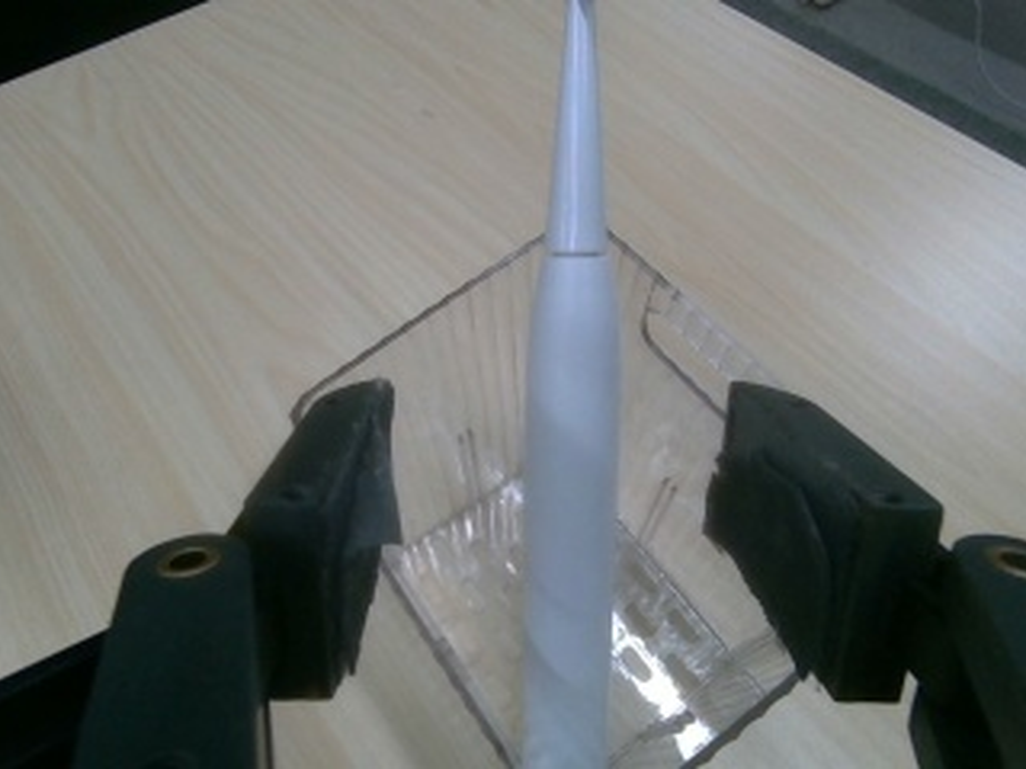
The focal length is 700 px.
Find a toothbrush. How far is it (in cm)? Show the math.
Position in the image: (575, 360)
Endpoints: (527, 384), (617, 385)
Span in the image = √((617 − 527)² + (385 − 384)²) = 90 px
Actual span ≈ 2.2 cm
Distance = focal length × actual span / span in the image = 700 × 2.2 / 90 = 17.1 cm
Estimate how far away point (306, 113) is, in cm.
38.6
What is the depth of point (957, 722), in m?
0.064
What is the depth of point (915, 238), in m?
0.323
